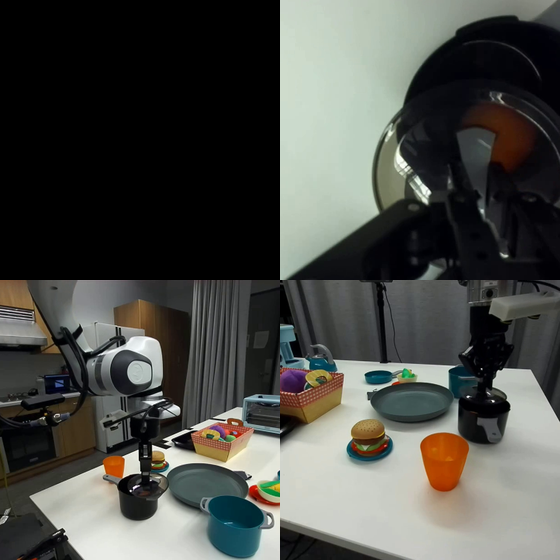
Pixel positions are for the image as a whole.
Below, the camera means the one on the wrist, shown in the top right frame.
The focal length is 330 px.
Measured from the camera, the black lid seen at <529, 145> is 17.9 cm away.
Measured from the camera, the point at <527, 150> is 18.0 cm away.
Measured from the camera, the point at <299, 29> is 25.4 cm away.
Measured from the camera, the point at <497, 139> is 18.0 cm away.
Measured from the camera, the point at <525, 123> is 17.6 cm away.
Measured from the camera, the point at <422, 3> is 24.5 cm away.
